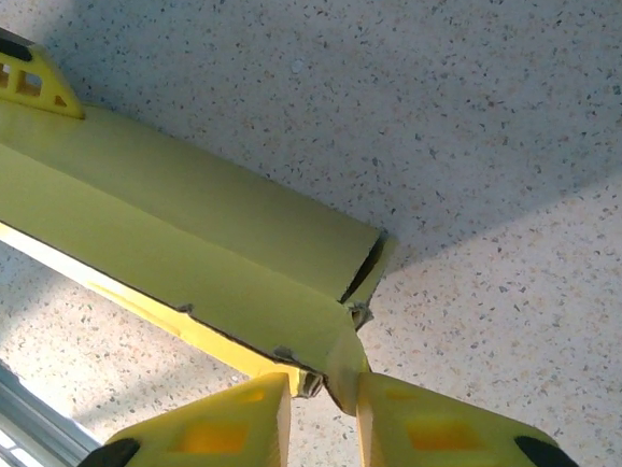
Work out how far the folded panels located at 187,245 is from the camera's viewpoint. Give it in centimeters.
11.8cm
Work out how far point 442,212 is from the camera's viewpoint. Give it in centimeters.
22.9cm
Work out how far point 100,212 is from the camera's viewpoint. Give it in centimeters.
12.1cm
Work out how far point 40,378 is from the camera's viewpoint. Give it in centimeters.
30.1cm
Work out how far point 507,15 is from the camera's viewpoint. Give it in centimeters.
21.7cm
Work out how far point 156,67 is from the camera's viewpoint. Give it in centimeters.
26.8cm
